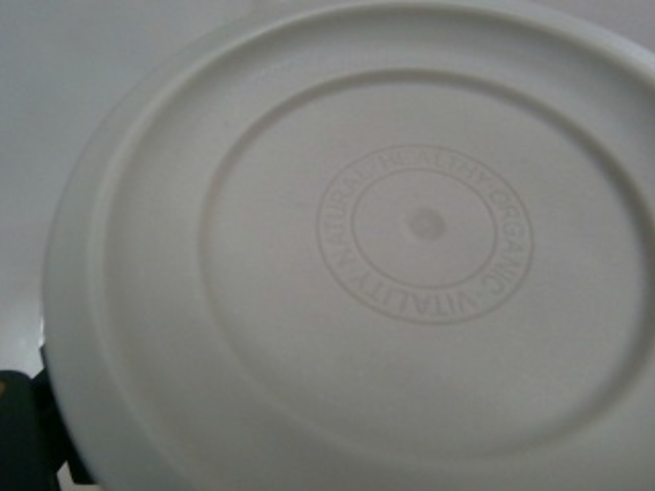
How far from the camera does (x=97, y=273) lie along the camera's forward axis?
0.082 metres

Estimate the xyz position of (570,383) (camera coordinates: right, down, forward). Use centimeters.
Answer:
(4.6, 2.6, 8.3)

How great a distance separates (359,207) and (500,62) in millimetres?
76

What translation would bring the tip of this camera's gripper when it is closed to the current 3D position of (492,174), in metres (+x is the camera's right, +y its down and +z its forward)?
(0.030, -0.025, 0.004)

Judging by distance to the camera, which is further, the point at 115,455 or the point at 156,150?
the point at 156,150

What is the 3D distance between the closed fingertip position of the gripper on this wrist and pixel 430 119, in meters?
0.048

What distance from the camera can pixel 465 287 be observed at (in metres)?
0.093

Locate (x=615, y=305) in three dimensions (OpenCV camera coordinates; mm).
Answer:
(61, 13, 91)

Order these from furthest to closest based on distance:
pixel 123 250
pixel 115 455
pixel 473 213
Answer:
pixel 473 213 → pixel 123 250 → pixel 115 455

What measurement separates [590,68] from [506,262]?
7.8cm

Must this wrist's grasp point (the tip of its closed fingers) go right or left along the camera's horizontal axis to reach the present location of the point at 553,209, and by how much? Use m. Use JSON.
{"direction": "right", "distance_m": 0.043}

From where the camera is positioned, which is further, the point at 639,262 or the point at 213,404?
the point at 639,262

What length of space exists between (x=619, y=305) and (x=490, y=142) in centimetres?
5.5

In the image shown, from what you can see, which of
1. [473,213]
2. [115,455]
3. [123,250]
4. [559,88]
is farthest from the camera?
[559,88]

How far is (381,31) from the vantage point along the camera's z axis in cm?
14.1

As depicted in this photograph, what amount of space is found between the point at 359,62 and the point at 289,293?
8.2 cm

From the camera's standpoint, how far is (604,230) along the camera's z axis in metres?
0.105

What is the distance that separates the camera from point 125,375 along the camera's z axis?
0.074 metres

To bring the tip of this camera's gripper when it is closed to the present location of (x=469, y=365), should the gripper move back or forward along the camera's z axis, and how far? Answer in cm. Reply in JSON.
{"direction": "back", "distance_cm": 2.7}

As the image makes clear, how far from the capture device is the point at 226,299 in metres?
0.088

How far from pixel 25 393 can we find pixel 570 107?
0.146 metres

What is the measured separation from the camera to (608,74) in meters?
0.129

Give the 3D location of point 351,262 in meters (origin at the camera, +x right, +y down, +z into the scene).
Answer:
(0.005, 0.004, 0.095)

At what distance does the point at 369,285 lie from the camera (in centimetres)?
9.3

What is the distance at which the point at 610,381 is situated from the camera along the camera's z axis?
0.270 feet

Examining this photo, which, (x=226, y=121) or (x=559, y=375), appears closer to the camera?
(x=559, y=375)

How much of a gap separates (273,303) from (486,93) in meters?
0.095
